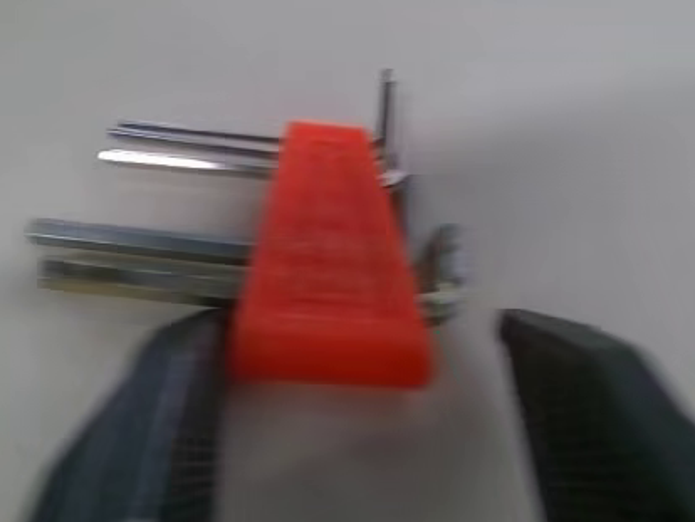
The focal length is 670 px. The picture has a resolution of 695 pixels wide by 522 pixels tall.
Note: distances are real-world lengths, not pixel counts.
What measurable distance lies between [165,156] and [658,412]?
8.4cm

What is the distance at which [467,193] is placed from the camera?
0.401 feet

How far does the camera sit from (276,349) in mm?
92

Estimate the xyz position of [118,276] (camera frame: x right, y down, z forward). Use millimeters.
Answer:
(-35, 2, 99)

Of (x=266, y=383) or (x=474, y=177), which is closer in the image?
(x=266, y=383)

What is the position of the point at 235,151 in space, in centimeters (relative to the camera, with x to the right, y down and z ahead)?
(-2.0, -1.9, 11.7)

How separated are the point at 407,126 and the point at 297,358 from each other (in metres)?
0.06

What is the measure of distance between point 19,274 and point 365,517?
0.06m

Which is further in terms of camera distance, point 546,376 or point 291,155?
point 291,155

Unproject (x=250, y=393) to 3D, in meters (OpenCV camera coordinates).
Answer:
(-0.014, 0.019, 0.094)

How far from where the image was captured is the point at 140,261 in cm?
10.1

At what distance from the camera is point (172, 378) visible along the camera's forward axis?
81 mm

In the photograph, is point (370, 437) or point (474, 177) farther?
point (474, 177)

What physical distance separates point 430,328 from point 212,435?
0.127ft

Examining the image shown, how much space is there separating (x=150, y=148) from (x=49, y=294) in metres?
0.03

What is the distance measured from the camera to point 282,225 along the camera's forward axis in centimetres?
10.7

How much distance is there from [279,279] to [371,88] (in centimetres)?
5.1

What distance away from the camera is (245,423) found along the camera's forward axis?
3.61 inches

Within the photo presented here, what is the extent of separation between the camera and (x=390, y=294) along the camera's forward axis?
0.325ft

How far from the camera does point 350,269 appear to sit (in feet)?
0.33

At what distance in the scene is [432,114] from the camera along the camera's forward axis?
13.1 centimetres
